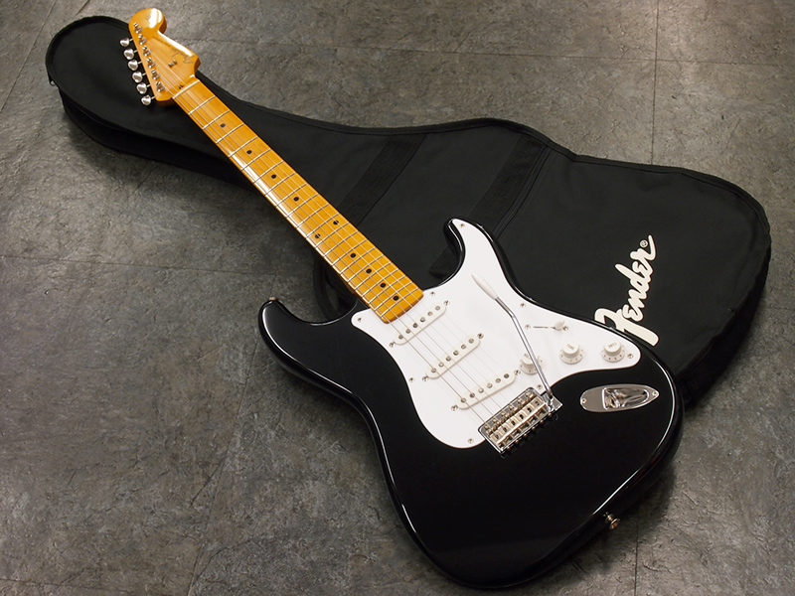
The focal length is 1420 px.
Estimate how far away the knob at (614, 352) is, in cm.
150.0
